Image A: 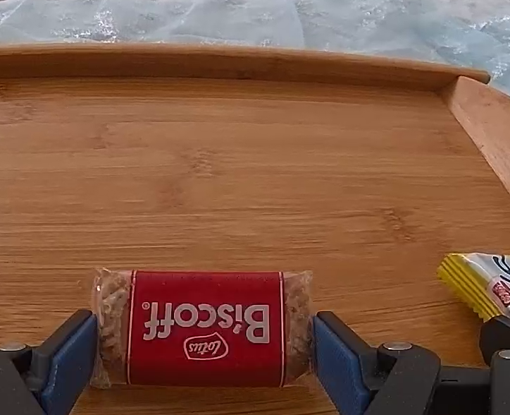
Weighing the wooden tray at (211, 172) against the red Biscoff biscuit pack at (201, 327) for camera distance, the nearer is the red Biscoff biscuit pack.
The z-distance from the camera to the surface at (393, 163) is 10 inches.
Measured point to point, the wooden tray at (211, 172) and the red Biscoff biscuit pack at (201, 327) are 4 inches apart.
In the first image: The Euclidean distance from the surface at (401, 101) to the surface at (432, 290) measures 6 inches.
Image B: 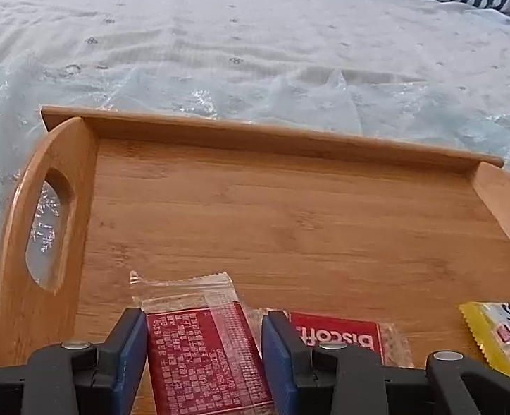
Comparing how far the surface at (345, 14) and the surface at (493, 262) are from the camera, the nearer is the surface at (493, 262).
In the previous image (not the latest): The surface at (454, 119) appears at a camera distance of 12 inches.
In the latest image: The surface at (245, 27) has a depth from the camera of 25 inches.
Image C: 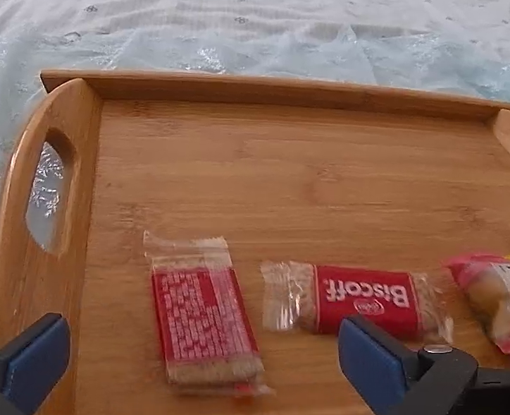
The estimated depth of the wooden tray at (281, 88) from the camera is 14 inches.
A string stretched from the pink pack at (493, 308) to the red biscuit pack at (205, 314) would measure 5 inches.
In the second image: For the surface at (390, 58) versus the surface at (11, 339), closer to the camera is the surface at (11, 339).
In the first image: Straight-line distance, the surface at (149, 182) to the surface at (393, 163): 5 inches.
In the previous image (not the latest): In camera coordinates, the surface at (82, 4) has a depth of 24 inches.
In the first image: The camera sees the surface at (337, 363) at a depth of 5 inches.
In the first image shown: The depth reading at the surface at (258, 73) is 12 inches.
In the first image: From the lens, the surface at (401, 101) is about 12 inches away.
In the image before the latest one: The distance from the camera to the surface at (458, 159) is 16 inches.
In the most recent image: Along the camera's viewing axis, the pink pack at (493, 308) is 9 inches out.
